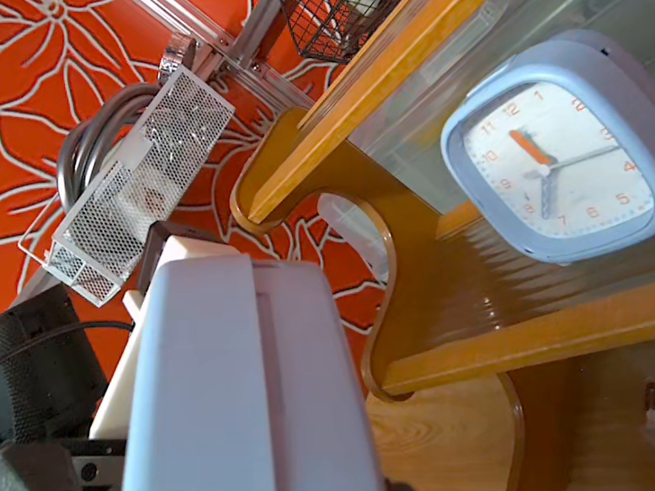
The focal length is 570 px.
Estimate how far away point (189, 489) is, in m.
0.078
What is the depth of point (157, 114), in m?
0.647
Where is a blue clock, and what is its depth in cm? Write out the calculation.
Position in the image: (567, 141)
Edge pixels: (501, 65), (643, 239)
Apparent size = √((643 − 501)² + (239 − 65)²) = 225 px
Physical size ≈ 9.2 cm
Depth = focal length × physical size / apparent size = 570 × 9.2 / 225 = 23.3 cm
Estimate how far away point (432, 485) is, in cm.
53.8
